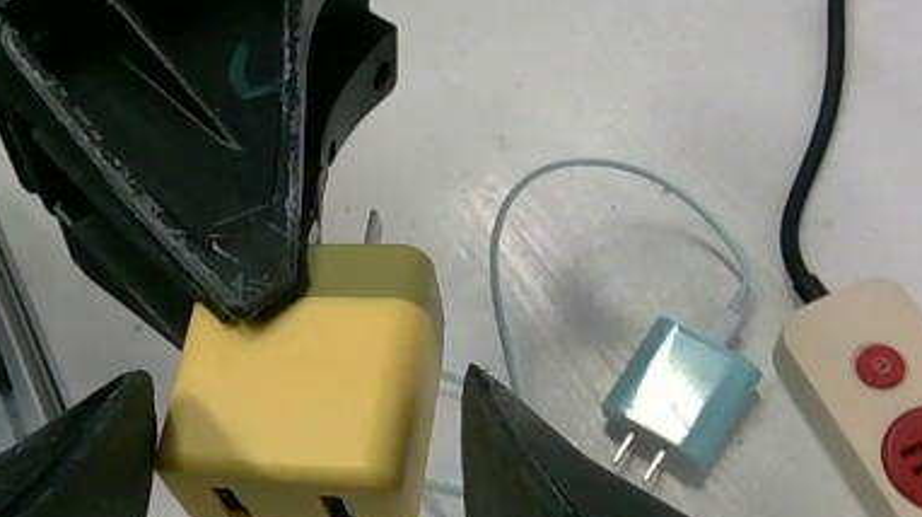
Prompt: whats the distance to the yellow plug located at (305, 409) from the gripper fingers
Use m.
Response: 0.003 m

